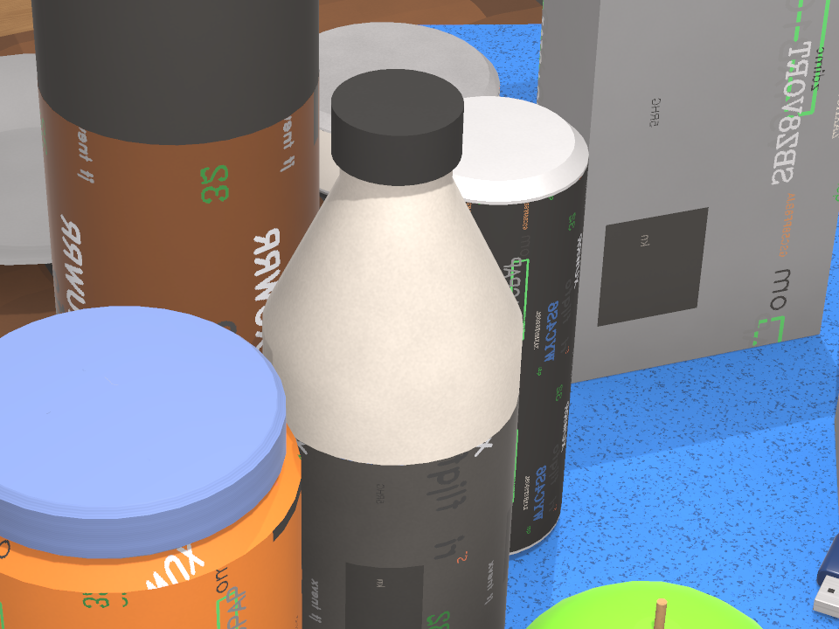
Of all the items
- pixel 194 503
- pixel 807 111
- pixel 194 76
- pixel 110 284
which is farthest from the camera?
pixel 807 111

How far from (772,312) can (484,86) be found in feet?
0.487

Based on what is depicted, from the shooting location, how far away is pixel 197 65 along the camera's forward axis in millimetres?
583

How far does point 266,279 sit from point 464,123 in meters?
0.070

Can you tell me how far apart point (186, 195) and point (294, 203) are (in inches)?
1.37

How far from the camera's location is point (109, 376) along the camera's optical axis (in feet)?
1.730

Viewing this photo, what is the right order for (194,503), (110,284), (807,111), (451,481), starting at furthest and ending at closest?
(807,111), (110,284), (451,481), (194,503)

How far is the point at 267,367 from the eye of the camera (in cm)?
53.2

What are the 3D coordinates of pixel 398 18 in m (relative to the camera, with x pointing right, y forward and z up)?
(-0.009, 0.971, 0.124)

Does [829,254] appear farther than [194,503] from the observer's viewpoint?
Yes

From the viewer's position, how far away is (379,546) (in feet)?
1.822

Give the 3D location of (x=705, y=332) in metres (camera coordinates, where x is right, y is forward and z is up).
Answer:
(0.096, 0.772, -0.006)

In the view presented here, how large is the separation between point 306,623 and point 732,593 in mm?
159

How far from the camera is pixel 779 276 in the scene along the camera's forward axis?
2.523 ft

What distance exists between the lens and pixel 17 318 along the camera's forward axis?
2.586 ft

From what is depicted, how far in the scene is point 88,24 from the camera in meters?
0.581

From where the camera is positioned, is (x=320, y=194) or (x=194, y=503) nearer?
(x=194, y=503)

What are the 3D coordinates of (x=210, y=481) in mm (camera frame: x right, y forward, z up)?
(-45, 498, -36)

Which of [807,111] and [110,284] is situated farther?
[807,111]

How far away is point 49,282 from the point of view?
2.645 feet

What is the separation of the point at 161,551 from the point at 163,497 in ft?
0.044

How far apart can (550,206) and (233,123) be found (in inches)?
3.49

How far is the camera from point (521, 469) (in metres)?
0.671
